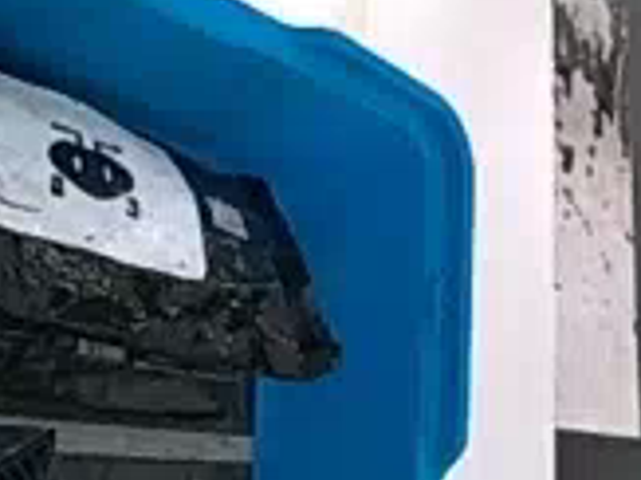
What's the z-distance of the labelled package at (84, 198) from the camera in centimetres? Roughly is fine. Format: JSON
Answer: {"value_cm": 23}
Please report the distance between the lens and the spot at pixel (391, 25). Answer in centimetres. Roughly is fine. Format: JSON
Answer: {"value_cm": 40}
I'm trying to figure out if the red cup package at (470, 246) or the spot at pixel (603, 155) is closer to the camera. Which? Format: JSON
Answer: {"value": null}
